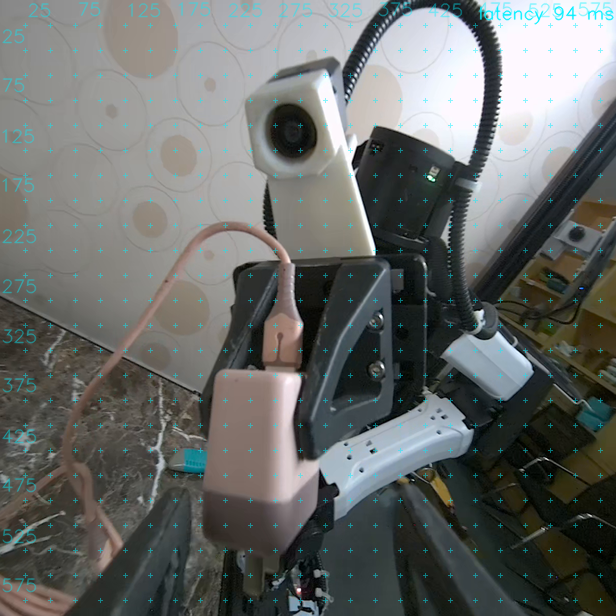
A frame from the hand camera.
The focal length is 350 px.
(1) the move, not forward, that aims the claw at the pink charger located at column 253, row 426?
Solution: left 0.009m, up 0.015m
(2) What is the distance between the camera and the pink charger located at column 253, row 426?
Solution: 0.099m
